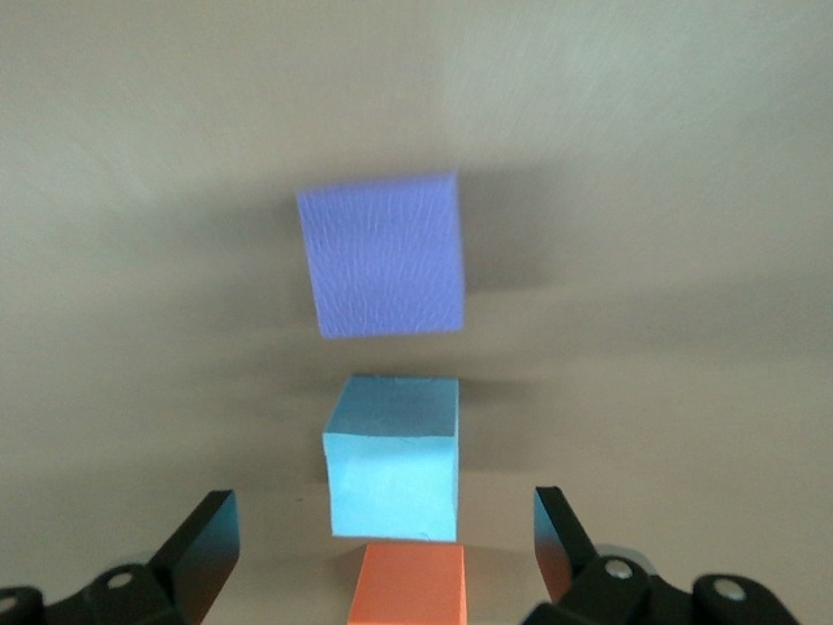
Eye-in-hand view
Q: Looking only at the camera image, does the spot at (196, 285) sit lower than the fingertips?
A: No.
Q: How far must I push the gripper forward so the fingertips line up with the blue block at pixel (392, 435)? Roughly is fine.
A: 6 centimeters or so.
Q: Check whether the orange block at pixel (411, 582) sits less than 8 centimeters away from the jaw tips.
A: no
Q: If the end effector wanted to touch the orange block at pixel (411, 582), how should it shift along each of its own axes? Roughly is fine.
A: Go 1 centimeter right, 12 centimeters down and 12 centimeters forward.
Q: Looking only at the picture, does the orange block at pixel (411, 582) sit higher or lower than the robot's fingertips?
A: The orange block at pixel (411, 582) is lower in the picture.
